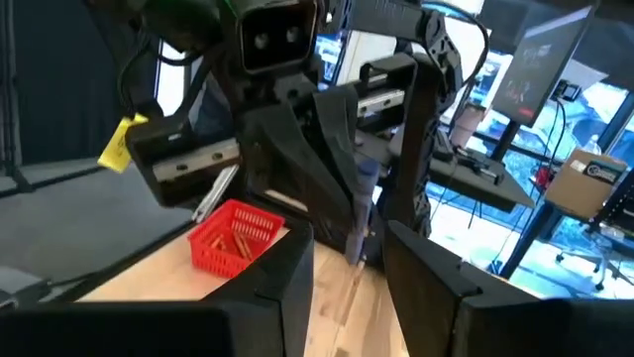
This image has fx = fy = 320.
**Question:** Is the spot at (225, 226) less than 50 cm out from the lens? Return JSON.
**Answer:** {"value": false}

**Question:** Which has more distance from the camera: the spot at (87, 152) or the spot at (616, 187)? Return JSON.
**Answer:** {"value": "spot at (87, 152)"}

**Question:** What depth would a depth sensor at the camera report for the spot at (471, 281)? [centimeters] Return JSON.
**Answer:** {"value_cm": 6.5}

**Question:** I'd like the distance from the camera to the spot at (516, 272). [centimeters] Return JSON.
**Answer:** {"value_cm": 269.6}

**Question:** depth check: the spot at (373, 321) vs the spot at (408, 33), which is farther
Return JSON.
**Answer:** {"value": "spot at (373, 321)"}

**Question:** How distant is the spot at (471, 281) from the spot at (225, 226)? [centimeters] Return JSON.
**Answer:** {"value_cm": 57.3}

